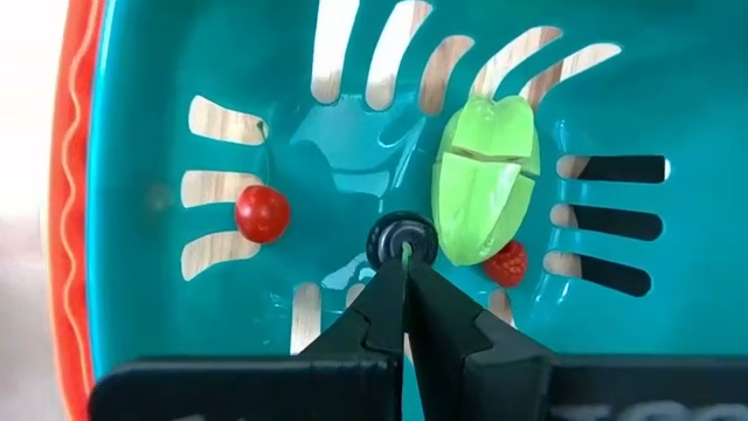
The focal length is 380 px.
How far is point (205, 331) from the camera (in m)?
0.14
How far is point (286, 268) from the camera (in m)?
0.19
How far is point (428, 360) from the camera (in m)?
0.08
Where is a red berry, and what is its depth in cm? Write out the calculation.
Pixel: (263, 208)
Edge pixels: (262, 185), (262, 242)
Span in pixels = 242 - 185 = 57 px
Real span ≈ 2.5 cm
Distance = focal length · real span / span in pixels = 380 · 2.5 / 57 = 16.7 cm
